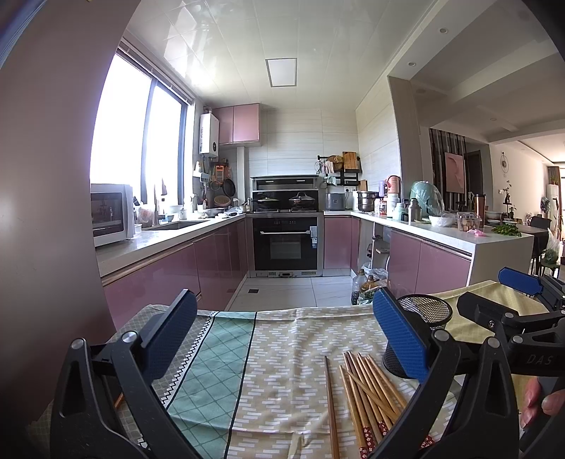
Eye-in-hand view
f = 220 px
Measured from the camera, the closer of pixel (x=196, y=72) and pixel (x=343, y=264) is pixel (x=196, y=72).
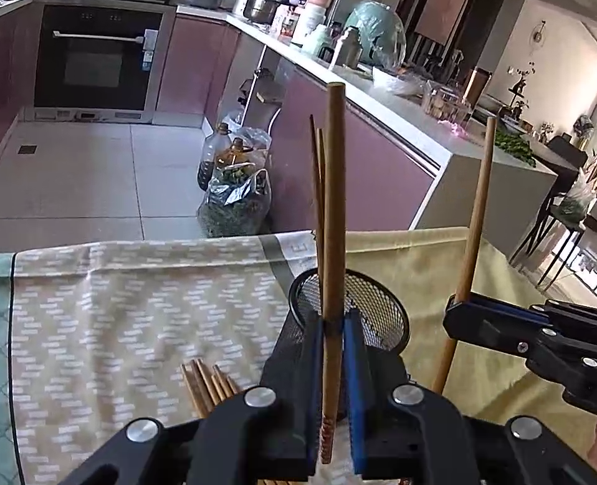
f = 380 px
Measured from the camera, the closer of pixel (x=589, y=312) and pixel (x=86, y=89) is pixel (x=589, y=312).
